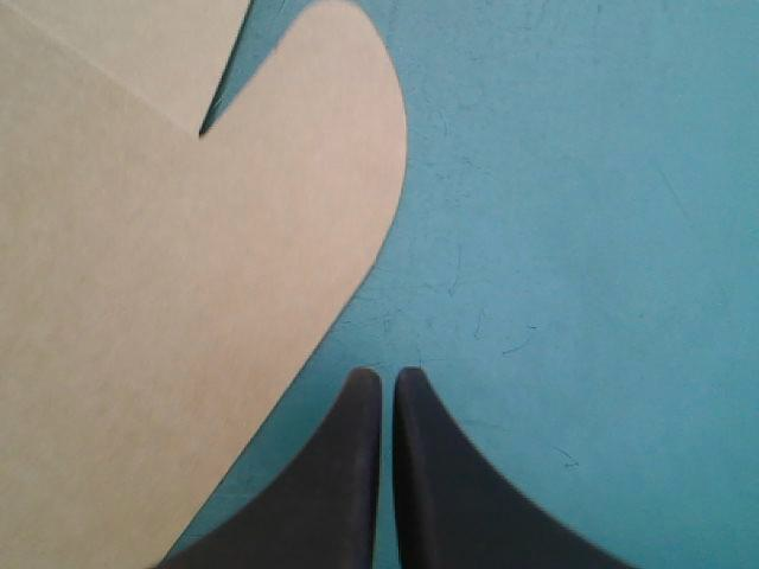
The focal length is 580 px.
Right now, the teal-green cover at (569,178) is 0.215 m from the gripper tips.
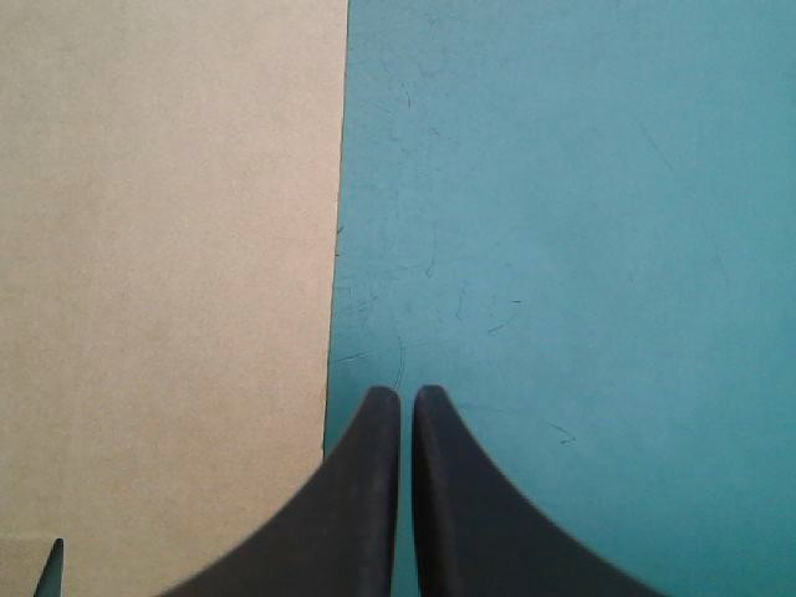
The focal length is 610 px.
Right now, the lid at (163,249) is 0.185 m from the gripper tips.
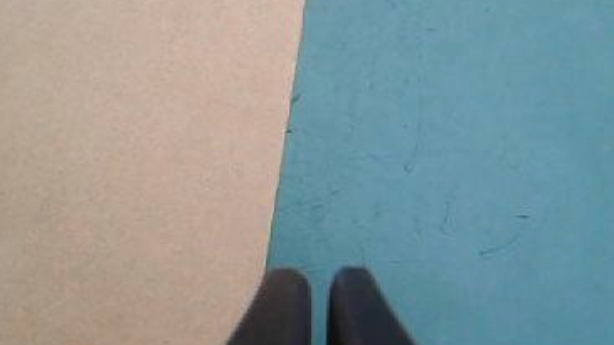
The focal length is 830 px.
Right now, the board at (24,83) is 0.184 m from the gripper tips.
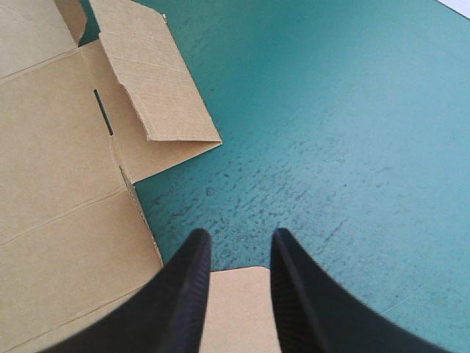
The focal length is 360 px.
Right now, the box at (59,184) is 0.316 m from the gripper tips.
